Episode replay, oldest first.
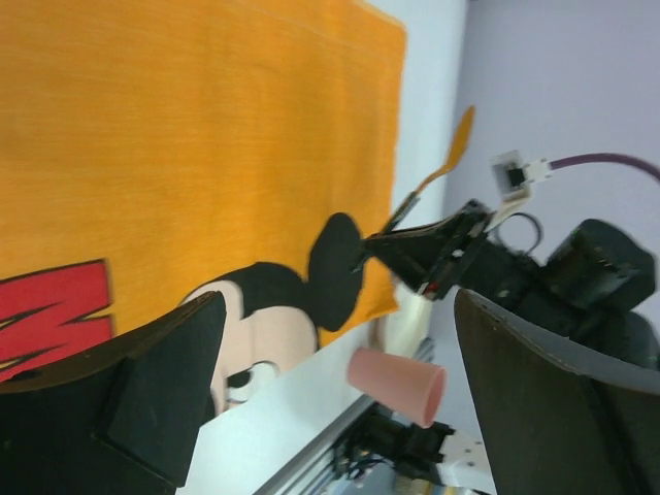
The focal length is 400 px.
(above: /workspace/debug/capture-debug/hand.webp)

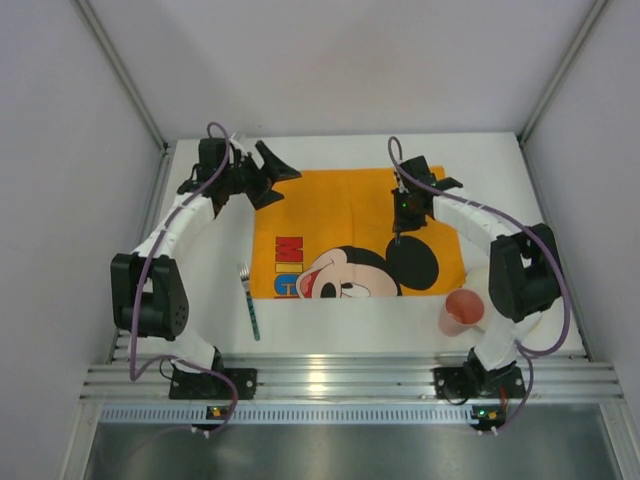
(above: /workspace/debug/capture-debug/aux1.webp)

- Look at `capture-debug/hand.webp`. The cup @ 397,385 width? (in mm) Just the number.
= 75
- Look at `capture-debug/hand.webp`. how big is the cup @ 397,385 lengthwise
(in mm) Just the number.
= 143
